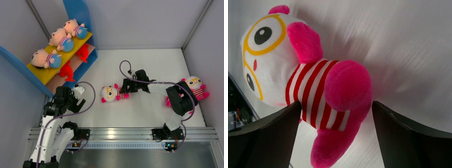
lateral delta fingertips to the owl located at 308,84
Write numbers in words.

Twenty-six millimetres left

